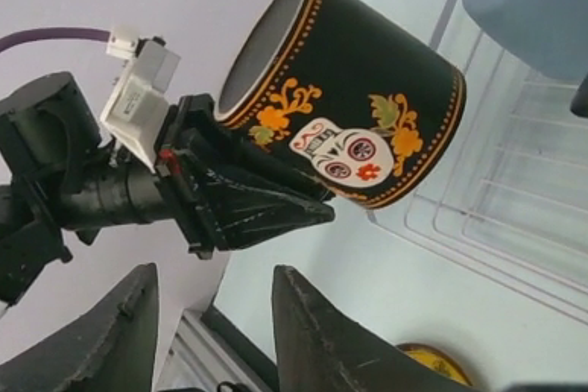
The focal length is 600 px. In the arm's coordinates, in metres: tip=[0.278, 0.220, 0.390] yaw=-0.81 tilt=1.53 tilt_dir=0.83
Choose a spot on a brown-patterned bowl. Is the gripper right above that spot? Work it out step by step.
Brown-patterned bowl: pixel (342, 94)
Going straight down, the gripper lands: right of the picture
Error right in the picture ≈ -0.042 m
Error up in the picture ≈ 0.155 m
Picture right, in the arm's axes = (cos(yaw), sin(yaw)) = (cos(-0.81), sin(-0.81)) = (0.689, -0.724)
Picture up, in the arm's axes = (-sin(yaw), cos(yaw)) = (0.724, 0.689)
Move = error right × picture right + error up × picture up = -0.042 × (0.689, -0.724) + 0.155 × (0.724, 0.689) = (0.083, 0.137) m
New position = tip + move = (0.278, 0.220) + (0.083, 0.137) = (0.361, 0.357) m
Distance to move = √(0.083² + 0.137²) = 0.160 m
Lined up (within 0.02 m)? 0.160 ≥ 0.02, so no
